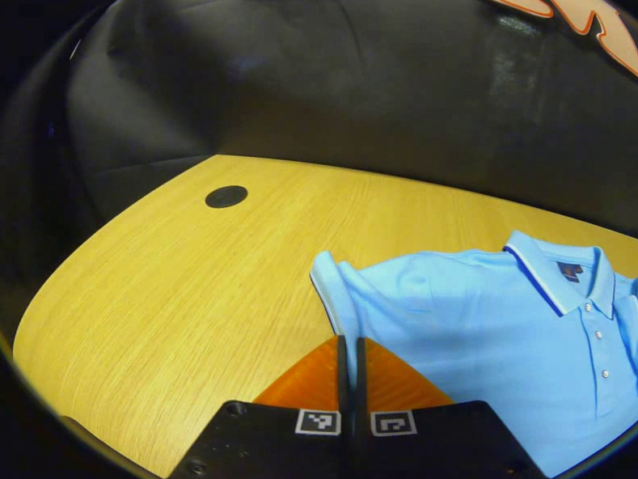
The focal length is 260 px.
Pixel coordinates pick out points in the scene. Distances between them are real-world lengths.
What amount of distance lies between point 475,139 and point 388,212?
0.157 m

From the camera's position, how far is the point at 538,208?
27.1 cm

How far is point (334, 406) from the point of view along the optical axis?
7.9 cm

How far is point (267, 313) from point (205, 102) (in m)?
0.355

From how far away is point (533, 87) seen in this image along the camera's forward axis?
0.168 m

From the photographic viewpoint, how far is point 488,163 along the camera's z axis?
26.2 centimetres

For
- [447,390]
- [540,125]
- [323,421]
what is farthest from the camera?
[540,125]

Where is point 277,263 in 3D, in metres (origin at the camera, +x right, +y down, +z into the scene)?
(-0.032, 0.021, 0.198)

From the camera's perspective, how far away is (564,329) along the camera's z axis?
0.122m

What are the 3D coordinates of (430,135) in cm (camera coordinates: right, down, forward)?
(13.1, -14.3, 26.7)

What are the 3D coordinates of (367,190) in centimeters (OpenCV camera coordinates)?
(5.5, -6.5, 29.1)

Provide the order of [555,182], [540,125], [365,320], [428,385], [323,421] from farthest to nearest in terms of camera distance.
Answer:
[555,182] > [540,125] > [365,320] > [428,385] > [323,421]

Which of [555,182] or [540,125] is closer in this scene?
[540,125]

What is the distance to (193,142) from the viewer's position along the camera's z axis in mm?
369

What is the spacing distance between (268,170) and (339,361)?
0.294 metres

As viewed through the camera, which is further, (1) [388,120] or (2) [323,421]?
(1) [388,120]

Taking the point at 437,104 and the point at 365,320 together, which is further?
the point at 437,104

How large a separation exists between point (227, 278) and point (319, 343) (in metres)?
0.088

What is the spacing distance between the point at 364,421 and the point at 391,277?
133mm

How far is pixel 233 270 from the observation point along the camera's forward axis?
191 millimetres

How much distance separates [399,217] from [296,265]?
12.0 centimetres

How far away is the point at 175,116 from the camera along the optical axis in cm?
33.5

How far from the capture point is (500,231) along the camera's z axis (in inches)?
8.97
